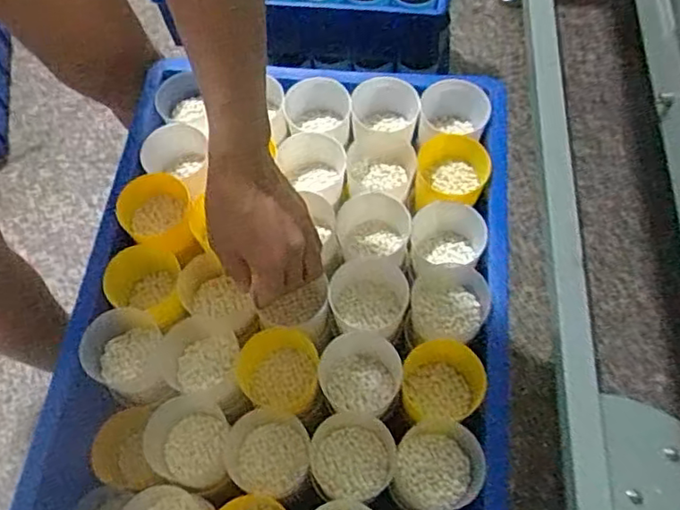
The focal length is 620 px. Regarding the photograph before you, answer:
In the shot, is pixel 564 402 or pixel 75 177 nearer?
pixel 564 402

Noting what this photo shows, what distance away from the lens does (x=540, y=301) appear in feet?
3.450

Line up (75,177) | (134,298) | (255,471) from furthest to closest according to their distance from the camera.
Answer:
1. (75,177)
2. (134,298)
3. (255,471)

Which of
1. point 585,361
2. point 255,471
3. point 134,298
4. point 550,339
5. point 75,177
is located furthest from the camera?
point 75,177

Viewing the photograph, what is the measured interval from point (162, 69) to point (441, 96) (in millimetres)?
289

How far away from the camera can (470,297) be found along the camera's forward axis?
53.4cm

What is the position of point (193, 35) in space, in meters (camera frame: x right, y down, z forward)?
(-0.088, -0.132, 0.374)

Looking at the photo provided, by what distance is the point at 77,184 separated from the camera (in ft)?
3.679

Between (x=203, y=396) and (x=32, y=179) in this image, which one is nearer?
(x=203, y=396)

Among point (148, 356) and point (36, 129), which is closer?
point (148, 356)

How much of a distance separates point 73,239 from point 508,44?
0.941 meters

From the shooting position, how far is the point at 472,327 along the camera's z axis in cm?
52.4

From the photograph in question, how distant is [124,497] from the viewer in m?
0.541

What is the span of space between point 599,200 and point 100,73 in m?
1.049

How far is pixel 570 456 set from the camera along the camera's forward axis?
0.914m

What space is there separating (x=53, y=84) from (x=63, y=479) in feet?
3.126

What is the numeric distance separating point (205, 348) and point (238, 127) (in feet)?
0.679

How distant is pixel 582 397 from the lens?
891 mm

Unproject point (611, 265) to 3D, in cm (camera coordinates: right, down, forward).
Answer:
(55.9, 2.1, 128.0)

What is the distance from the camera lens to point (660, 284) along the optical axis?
1.131 metres

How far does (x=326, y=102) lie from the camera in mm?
647

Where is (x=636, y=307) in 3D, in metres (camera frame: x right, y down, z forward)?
(0.591, 0.104, 1.238)

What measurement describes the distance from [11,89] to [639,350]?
4.232ft
